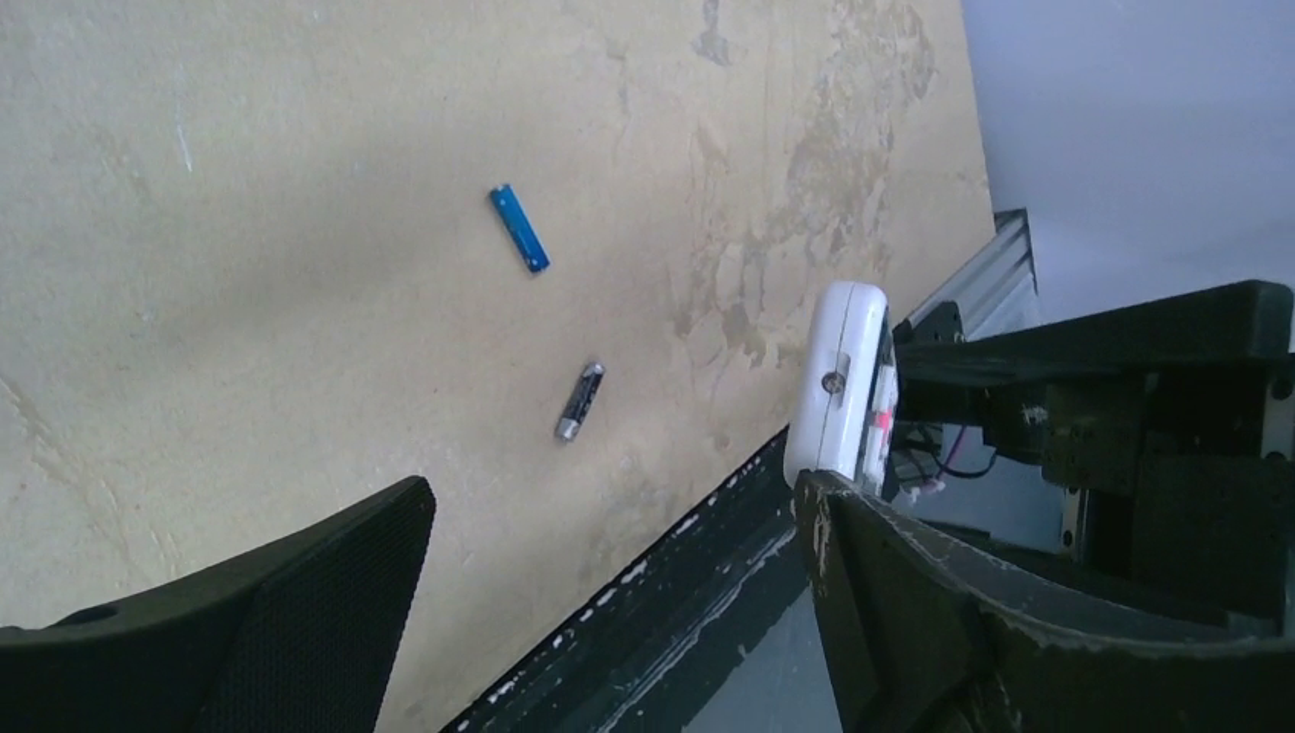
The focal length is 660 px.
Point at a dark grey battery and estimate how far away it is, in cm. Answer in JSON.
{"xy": [591, 377], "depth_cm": 33.9}
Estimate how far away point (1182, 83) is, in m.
0.559
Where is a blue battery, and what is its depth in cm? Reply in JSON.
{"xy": [506, 202], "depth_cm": 30.2}
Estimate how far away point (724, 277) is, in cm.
41.2
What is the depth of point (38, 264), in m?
0.205
